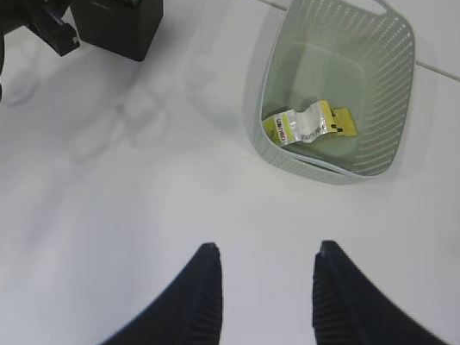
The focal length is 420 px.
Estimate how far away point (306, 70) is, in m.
0.538
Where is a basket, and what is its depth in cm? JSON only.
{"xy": [340, 53], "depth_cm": 55.0}
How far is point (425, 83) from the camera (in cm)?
57.3
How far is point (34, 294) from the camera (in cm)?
40.8
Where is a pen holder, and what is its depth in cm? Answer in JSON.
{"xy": [122, 28], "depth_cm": 43.6}
